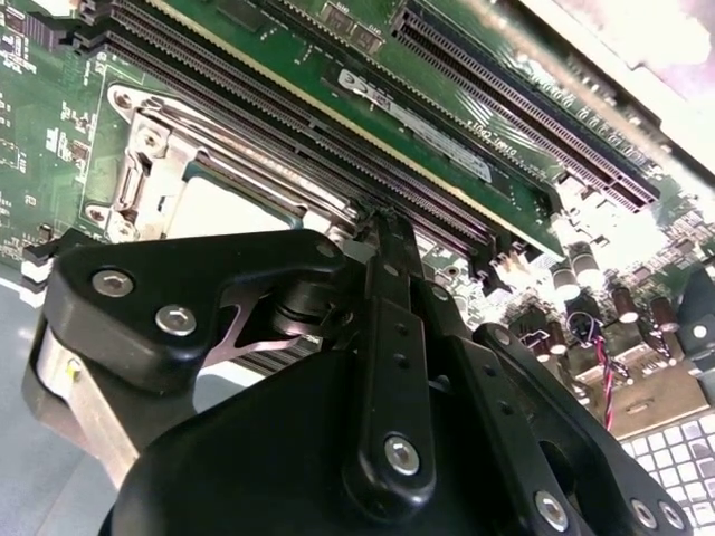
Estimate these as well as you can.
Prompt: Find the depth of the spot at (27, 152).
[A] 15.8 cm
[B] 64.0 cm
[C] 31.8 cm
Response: A

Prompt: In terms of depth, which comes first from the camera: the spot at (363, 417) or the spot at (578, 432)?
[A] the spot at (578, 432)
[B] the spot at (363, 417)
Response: B

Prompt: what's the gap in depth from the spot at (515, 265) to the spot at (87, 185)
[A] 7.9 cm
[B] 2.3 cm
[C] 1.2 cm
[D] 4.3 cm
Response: B

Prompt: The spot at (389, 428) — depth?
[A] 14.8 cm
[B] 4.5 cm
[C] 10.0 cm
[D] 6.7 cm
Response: D

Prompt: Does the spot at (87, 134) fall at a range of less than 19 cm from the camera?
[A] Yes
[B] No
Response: A

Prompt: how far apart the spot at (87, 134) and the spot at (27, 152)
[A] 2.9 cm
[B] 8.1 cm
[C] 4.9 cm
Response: A

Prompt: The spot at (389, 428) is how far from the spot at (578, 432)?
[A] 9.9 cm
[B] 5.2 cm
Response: B

